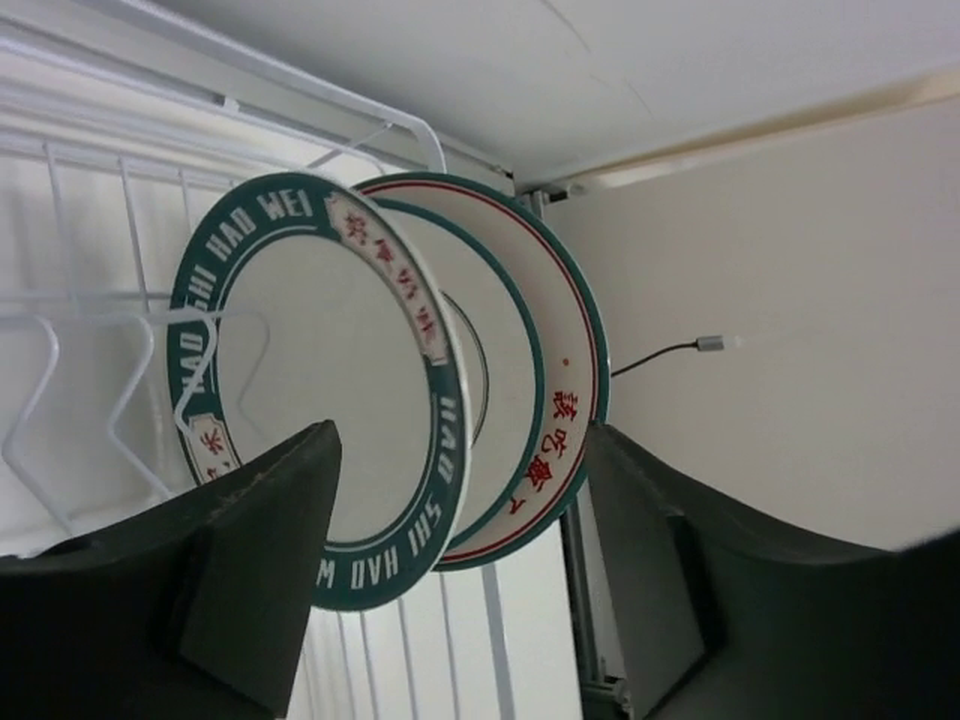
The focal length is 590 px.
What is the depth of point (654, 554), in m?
0.091
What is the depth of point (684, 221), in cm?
82.0
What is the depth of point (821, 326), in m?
0.743
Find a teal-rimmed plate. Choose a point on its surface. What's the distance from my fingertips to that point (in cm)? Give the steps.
Where the fingertips would meet: at (459, 434), depth ≈ 14.9 cm
Teal-rimmed plate: at (495, 329), depth ≈ 26.9 cm
Forward = object depth − fingertip depth = 26.9 − 14.9 = 12.0 cm
Right of the fingertips ≈ 1.1 cm
Down from the fingertips ≈ -3.3 cm
Straight-line distance = √(forward² + right² + down²) = √(12.0² + 1.1² + (-3.3)²) = 12.5 cm
